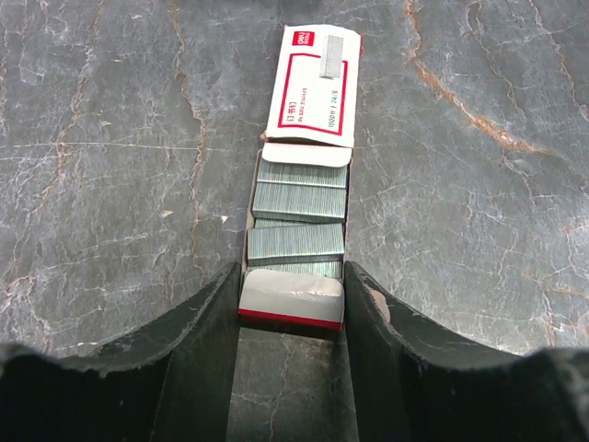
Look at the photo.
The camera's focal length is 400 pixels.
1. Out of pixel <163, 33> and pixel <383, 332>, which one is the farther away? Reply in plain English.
Of pixel <163, 33> and pixel <383, 332>, the more distant from the viewpoint is pixel <163, 33>.
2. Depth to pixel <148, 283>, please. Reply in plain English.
Pixel <148, 283> lies at roughly 15.2 centimetres from the camera.
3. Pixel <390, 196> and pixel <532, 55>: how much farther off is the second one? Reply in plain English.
With pixel <390, 196> set to zero depth, pixel <532, 55> sits at 3.7 centimetres.
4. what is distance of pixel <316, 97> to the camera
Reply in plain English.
Pixel <316, 97> sits 16.9 centimetres from the camera.
